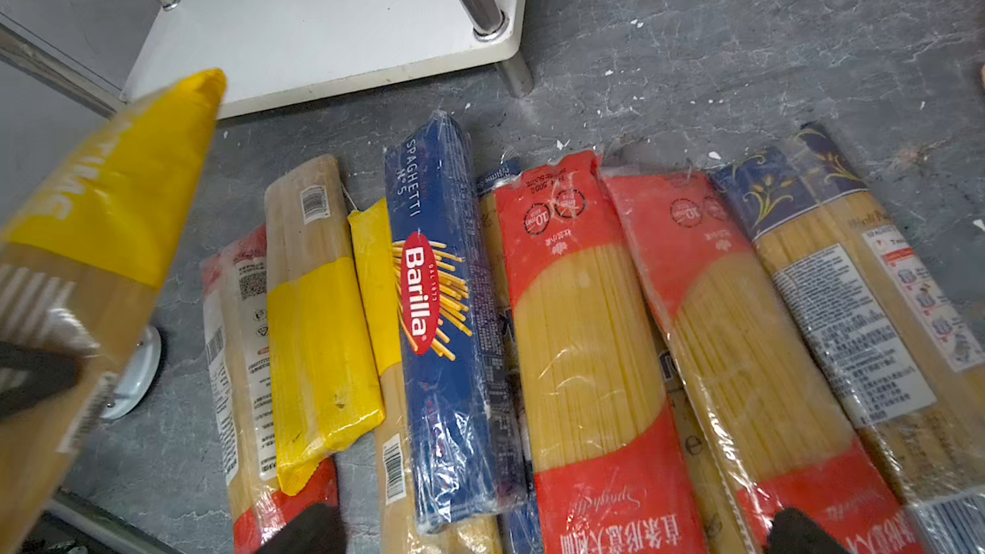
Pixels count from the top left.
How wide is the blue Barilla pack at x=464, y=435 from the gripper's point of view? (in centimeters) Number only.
6.2
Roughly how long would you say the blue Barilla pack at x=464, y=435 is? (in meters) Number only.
0.263
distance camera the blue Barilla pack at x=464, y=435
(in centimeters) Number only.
25.0
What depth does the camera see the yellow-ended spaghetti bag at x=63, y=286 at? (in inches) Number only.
8.7
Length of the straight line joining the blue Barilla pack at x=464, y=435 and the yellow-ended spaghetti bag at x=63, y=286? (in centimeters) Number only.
21.1
